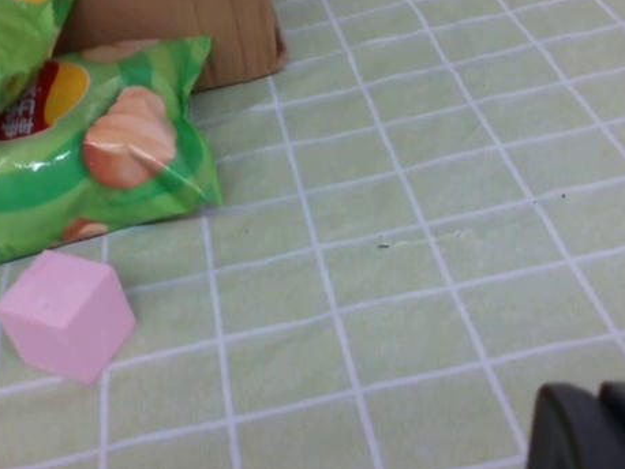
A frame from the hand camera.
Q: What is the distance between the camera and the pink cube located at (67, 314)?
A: It's about 30.8 cm away.
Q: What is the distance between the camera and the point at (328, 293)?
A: It's about 34.5 cm away.
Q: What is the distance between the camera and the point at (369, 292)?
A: It's about 34.3 cm away.
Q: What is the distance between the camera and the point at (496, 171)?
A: It's about 38.8 cm away.
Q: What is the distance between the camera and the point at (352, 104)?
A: It's about 44.6 cm away.
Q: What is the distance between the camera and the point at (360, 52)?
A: It's about 48.4 cm away.
